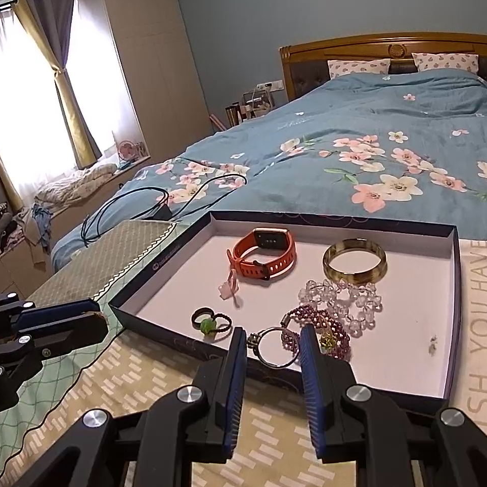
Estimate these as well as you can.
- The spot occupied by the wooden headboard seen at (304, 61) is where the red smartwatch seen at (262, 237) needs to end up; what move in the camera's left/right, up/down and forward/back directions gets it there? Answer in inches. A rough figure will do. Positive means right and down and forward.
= (10, -58, 65)
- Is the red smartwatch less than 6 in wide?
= yes
